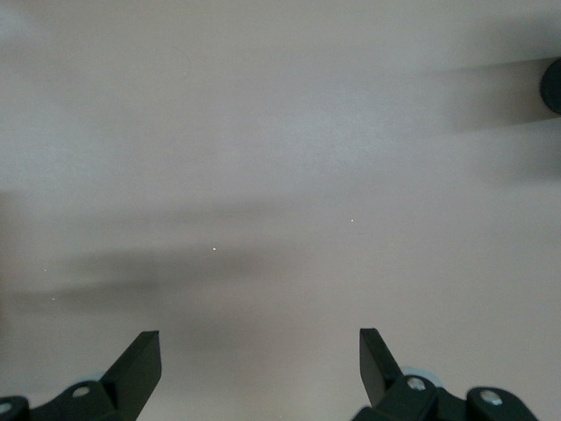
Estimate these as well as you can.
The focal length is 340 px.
How far off is pixel [133, 393] from whoever took this picture? Give it in mm. -> Roughly 127 mm
What's the z-distance of pixel [521, 397] from the camera? Give it in mm. -> Roughly 623 mm
In this picture, how far from the camera is pixel [443, 132]? Give it in mm. -> Roughly 560 mm
Pixel [393, 13] or pixel [228, 363]: which one is nearer the camera? -> Pixel [393, 13]
How far away from the viewer does pixel [476, 172] sit? Give it in mm. -> Roughly 568 mm
distance from camera to pixel [533, 158]? Give it in mm. -> Roughly 561 mm
If I drew a straight line from pixel [533, 158] to pixel [393, 13], how long would it be? Give it in mm. -> Roughly 333 mm
